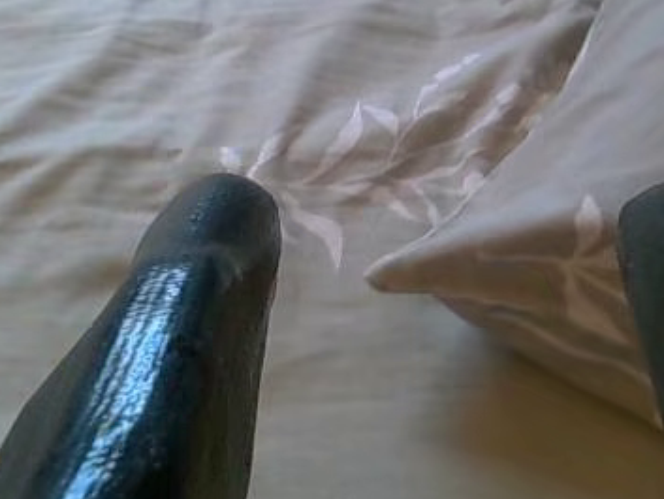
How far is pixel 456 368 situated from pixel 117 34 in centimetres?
28.8

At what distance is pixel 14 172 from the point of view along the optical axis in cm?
40.9

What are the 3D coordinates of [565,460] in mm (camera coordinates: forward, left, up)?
(322, -100, -89)

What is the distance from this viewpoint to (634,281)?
10.0cm

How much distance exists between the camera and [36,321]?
1.203 ft

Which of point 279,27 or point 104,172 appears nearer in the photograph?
point 104,172

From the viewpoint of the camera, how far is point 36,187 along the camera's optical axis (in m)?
0.40

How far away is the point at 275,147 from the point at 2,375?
170mm

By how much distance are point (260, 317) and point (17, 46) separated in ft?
1.40

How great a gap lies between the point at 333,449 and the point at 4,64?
298 mm

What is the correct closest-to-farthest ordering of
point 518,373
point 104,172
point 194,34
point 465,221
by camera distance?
point 465,221 → point 518,373 → point 104,172 → point 194,34

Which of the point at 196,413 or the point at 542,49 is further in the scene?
the point at 542,49

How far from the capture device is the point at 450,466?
325 millimetres

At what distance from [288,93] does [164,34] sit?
92 millimetres

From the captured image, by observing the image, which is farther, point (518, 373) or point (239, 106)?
point (239, 106)

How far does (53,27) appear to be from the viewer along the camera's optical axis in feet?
1.52

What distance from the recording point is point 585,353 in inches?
11.96

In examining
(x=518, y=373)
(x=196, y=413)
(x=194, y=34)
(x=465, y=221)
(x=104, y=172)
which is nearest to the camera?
(x=196, y=413)

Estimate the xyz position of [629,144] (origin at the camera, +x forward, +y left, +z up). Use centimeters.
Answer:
(28.9, -11.9, 4.2)

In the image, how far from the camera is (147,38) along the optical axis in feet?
1.51

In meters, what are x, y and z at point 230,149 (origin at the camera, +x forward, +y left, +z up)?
(0.412, 0.054, 0.055)

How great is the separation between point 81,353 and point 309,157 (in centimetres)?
34.6

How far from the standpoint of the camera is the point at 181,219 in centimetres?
8.8
